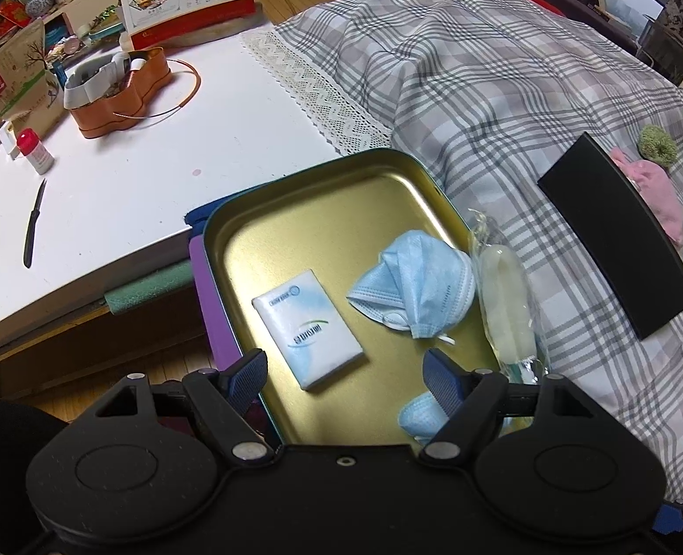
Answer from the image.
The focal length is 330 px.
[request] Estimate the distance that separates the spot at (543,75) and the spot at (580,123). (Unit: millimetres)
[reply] 79 millimetres or so.
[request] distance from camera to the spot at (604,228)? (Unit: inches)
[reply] The depth is 7 inches.
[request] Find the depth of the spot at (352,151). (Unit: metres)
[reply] 0.33 metres.
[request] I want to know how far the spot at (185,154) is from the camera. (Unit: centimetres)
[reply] Close to 34 centimetres.
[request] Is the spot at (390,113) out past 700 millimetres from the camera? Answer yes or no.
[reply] no
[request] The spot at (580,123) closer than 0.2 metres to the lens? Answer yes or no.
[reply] no
